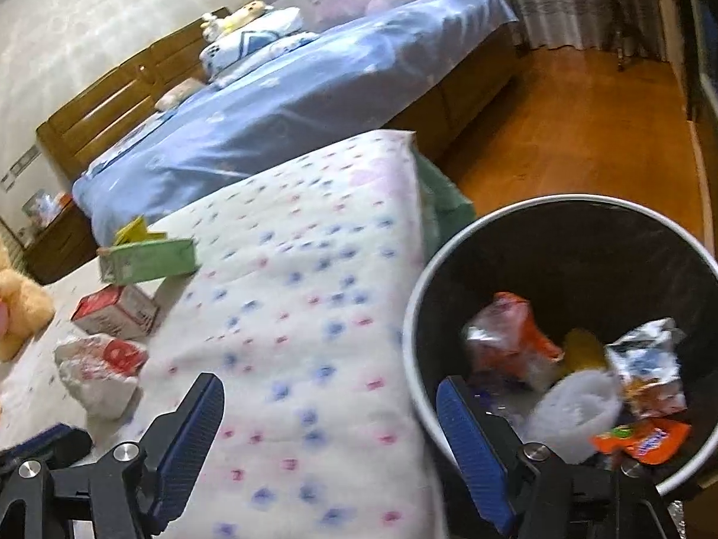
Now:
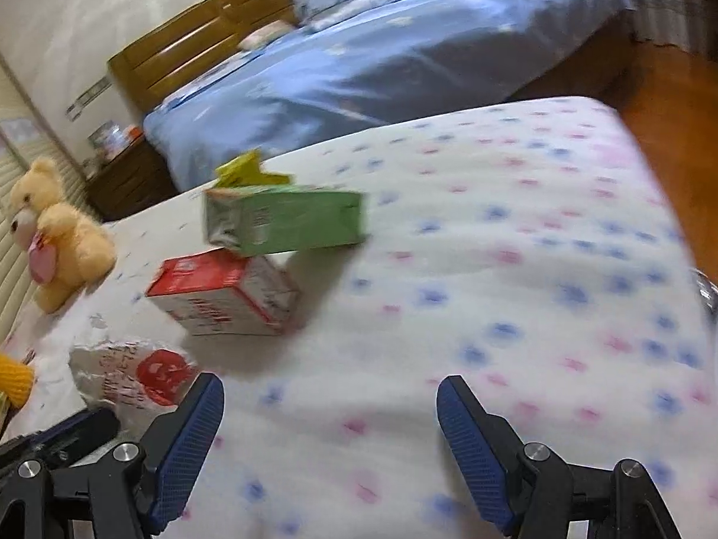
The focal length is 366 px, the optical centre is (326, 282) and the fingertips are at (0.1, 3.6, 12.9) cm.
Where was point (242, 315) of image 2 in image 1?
[125, 324]
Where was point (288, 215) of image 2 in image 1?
[143, 258]
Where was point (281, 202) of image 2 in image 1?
[138, 250]
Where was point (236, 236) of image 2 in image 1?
[114, 274]
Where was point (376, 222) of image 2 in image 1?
[205, 256]
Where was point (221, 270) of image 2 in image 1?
[109, 296]
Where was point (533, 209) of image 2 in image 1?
[291, 229]
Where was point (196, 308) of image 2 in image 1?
[101, 325]
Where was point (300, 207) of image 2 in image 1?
[151, 252]
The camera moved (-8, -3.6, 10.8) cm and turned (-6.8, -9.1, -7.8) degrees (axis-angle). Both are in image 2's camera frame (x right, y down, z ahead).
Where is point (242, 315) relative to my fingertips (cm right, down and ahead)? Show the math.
In image 1: (125, 324)
Lens distortion: large, but it has little effect on this depth
Corrected for the turn = (125, 324) rotated by (6.8, 9.1, 7.8) degrees = (195, 257)
Disparity in y = 257 − 315 = -58 px
Pixels from centre = 257 − 282 = -25 px
Depth = (focal length × move down − pixels from centre × move ahead) ÷ disparity = (366 × (-3.6) − (-25) × 10.8) ÷ (-58) = (-1317.6 − (-270)) ÷ (-58) = -1047.6 ÷ (-58) = 18.1 cm
Right of the camera = (x − centre x) × depth ÷ focal length = (242 − 326) × 18.1 ÷ 366 = -4.2 cm
Down from the camera = (y − centre y) × depth ÷ focal length = (315 − 282) × 18.1 ÷ 366 = 1.6 cm
From the fingertips = (right, down, depth) − fingertips = (-4.2, 1.6, 18.1) − (0.1, 3.6, 12.9) = (-4.3, -2.0, 5.2) cm
Would the fingertips close on that exact spot? no
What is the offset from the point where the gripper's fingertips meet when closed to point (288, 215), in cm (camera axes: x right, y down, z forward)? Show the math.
In image 1: (143, 258)
Lens distortion: too large to triangulate
Estimated depth ≈ 17.4 cm
Right of the camera = (x − centre x) × depth ÷ focal length = (288 − 326) × 17.4 ÷ 366 = -1.8 cm
Down from the camera = (y − centre y) × depth ÷ focal length = (215 − 282) × 17.4 ÷ 366 = -3.2 cm
From the fingertips = (right, down, depth) − fingertips = (-1.8, -3.2, 17.4) − (0.1, 3.6, 12.9) = (-1.9, -6.8, 4.5) cm
Would the fingertips close on that exact spot? no
